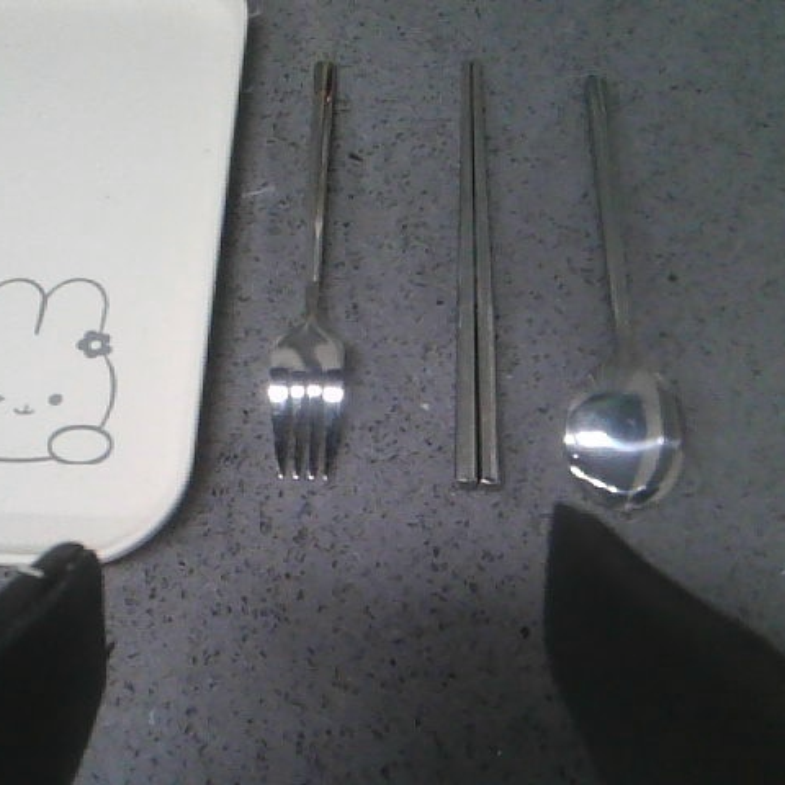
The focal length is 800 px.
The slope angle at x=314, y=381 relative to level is 3 deg.
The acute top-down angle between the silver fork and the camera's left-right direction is 88 deg.
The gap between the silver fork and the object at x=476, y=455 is 0.037m.
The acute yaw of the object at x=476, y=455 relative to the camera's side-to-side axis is 88 deg.
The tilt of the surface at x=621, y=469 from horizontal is 3 deg.
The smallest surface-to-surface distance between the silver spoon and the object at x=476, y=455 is 0.021m.
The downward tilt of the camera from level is 63 deg.
